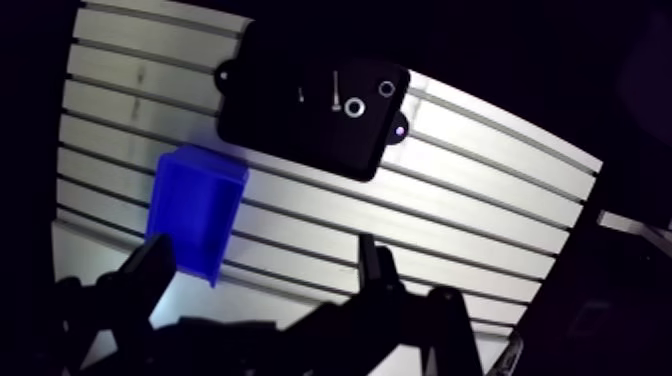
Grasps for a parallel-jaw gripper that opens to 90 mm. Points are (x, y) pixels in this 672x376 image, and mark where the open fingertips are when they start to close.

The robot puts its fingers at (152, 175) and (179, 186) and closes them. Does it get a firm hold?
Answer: Yes

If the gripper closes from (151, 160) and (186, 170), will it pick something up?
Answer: Yes

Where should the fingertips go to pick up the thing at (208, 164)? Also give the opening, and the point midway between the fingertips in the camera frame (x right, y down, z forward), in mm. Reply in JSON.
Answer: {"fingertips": [[205, 181], [220, 143]], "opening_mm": 50, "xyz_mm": [-137, -41, 426]}

